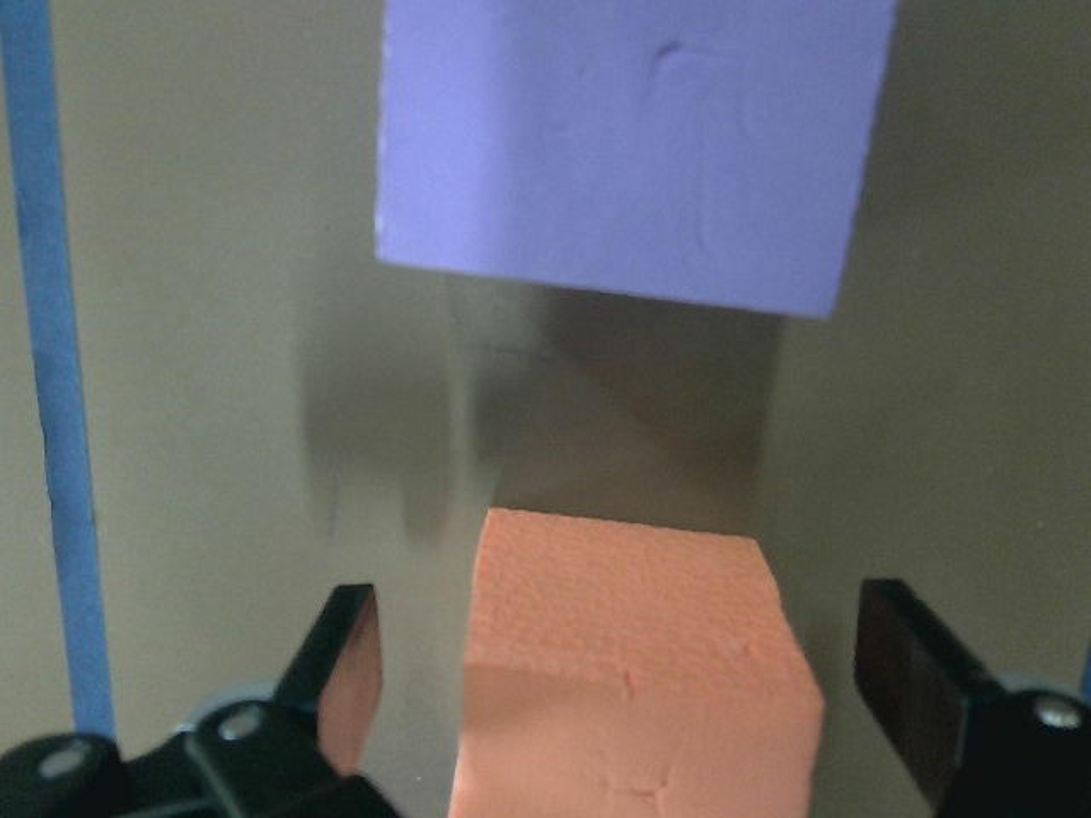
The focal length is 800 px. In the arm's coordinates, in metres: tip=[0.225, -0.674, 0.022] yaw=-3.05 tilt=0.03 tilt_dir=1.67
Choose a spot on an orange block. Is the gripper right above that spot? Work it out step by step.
Orange block: pixel (641, 685)
Where the gripper would land: (616, 599)
Gap right in the picture ≈ 0.002 m
Gap up in the picture ≈ 0.004 m
Picture right, in the arm's axes = (cos(yaw), sin(yaw)) = (cos(-3.05), sin(-3.05)) = (-0.996, -0.091)
Picture up, in the arm's axes = (-sin(yaw), cos(yaw)) = (0.091, -0.996)
Move = gap right × picture right + gap up × picture up = 0.002 × (-0.996, -0.091) + 0.004 × (0.091, -0.996) = (-0.002, -0.004) m
New position = tip + move = (0.225, -0.674) + (-0.002, -0.004) = (0.223, -0.678) m
Distance to move = √((-0.002)² + (-0.004)²) = 0.004 m
Lined up (within 0.02 m)? 0.004 < 0.02, so yes
